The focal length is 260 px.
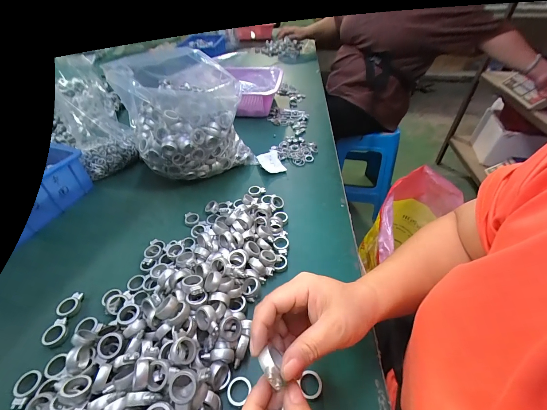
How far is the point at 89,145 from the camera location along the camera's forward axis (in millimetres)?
564

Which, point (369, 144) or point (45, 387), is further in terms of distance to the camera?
point (369, 144)

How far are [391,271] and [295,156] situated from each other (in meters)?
0.372

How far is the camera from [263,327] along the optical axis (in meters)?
0.208

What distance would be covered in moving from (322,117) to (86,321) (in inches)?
26.33

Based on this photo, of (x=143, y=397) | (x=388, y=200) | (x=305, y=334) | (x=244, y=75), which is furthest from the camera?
(x=244, y=75)

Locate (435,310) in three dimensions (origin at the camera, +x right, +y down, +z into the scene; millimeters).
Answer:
(136, 89, 216)

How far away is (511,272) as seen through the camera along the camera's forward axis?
0.537ft

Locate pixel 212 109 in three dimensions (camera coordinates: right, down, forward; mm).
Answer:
(-114, -178, 478)

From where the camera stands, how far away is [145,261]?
387 mm

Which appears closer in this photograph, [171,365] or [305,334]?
[305,334]

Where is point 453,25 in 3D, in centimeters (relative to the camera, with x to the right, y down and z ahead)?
(42.9, -42.8, 61.3)

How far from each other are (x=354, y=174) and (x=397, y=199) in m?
0.809

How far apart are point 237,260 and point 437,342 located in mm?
242

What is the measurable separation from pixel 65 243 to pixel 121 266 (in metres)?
0.136

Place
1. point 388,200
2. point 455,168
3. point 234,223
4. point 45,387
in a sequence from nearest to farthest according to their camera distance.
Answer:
point 45,387, point 234,223, point 388,200, point 455,168

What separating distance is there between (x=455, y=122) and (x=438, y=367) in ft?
5.377

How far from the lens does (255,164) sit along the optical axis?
0.585m

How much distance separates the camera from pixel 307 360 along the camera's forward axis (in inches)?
7.80

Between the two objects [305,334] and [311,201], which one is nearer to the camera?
[305,334]

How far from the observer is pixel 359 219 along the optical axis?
1.446m

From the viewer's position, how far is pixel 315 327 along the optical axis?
212 mm

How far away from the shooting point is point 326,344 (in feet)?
0.671
